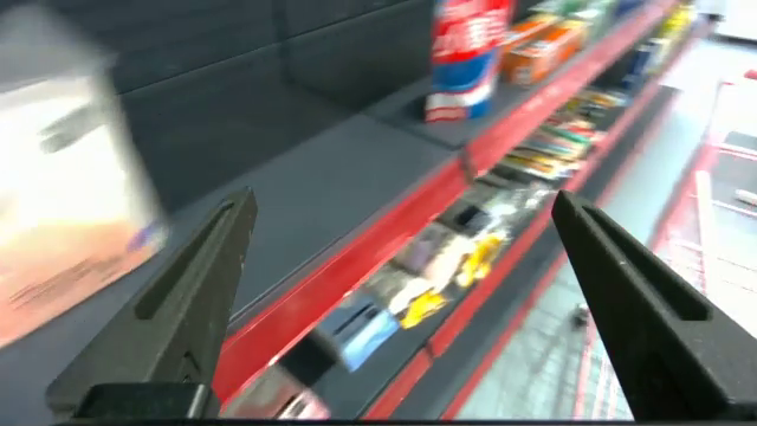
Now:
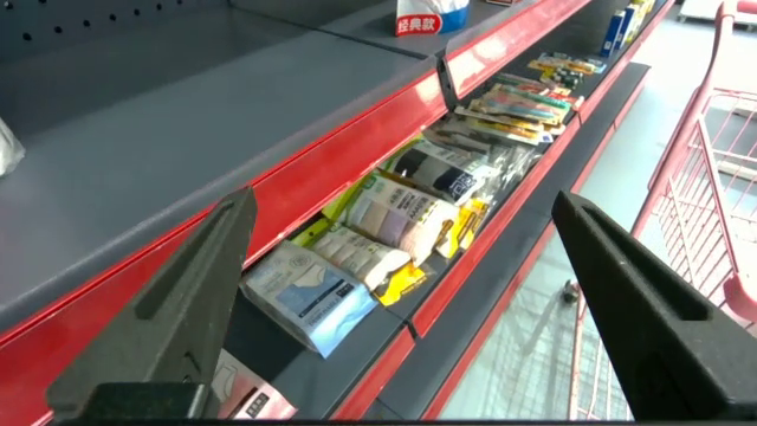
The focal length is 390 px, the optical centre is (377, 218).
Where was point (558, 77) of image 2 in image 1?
[581, 109]
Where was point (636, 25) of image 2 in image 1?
[663, 57]
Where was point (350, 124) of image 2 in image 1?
[392, 213]
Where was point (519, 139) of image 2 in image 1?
[537, 173]
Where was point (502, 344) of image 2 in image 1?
[512, 362]
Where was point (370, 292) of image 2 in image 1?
[394, 316]
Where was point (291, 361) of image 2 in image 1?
[324, 373]
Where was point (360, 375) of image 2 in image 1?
[382, 389]
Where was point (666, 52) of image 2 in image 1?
[698, 74]
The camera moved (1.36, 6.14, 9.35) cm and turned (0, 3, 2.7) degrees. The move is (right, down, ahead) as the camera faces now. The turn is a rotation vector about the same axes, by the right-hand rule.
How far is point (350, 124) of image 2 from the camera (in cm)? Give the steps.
Match in image 1: (392, 213)
Lens distortion: small
Without the rotation = (392, 213) rotated by (0, -3, -2.7) degrees = (371, 213)
Disparity in y = 213 - 124 = 89 px
Pixels from centre = 213 - 218 = -5 px
Depth = (focal length · move down - pixels from centre · move ahead) / disparity = (390 · 6.14 - (-5) · 9.35) / 89 = (2394.6 - (-46.75)) / 89 = 2441.35 / 89 = 27.4 cm
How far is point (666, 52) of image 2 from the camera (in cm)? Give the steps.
Match in image 1: (698, 74)
Lens distortion: small
Without the rotation = (698, 74) rotated by (0, -3, -2.7) degrees = (658, 66)
Disparity in y = 66 - 52 = 14 px
Pixels from centre = 66 - 218 = -152 px
Depth = (focal length · move down - pixels from centre · move ahead) / disparity = (390 · 6.14 - (-152) · 9.35) / 14 = (2394.6 - (-1421.2)) / 14 = 3815.8 / 14 = 272.6 cm
